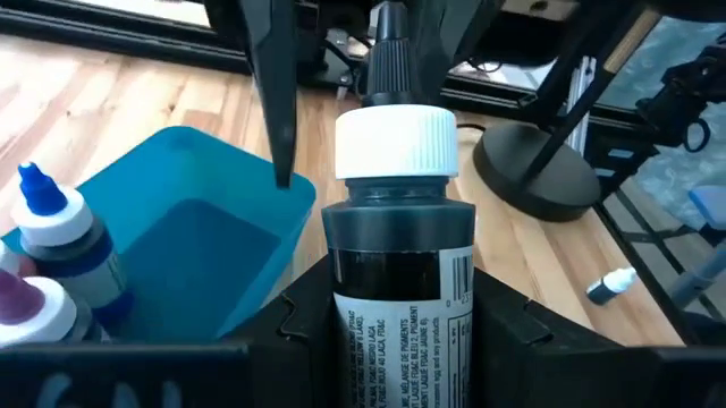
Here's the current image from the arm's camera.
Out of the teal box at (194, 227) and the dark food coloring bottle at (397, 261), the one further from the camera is the teal box.
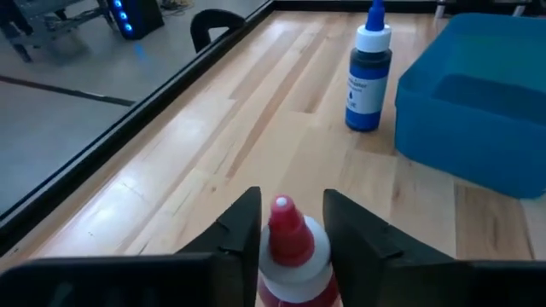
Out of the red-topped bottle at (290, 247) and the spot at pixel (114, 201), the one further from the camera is the spot at pixel (114, 201).
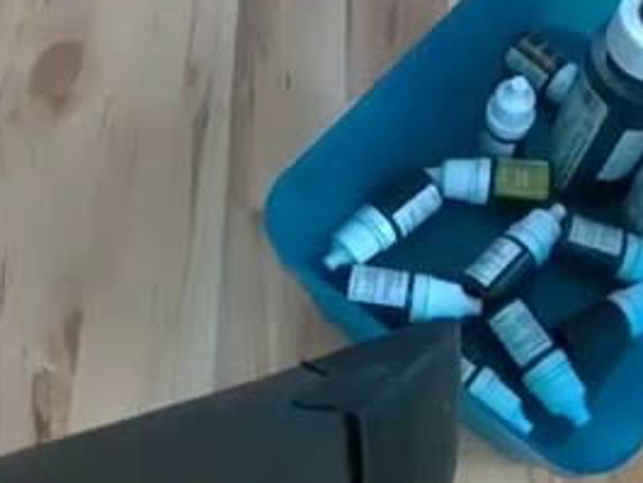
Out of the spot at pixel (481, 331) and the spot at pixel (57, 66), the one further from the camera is the spot at pixel (57, 66).
